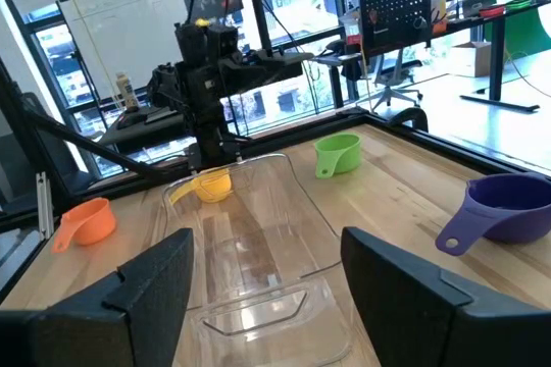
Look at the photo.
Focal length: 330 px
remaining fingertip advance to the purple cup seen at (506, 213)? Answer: 7.3 inches from the fingertips.
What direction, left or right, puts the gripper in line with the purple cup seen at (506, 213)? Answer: Looks like right.
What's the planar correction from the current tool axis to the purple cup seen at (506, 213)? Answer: It's 9.5 inches right and 3.1 inches down.
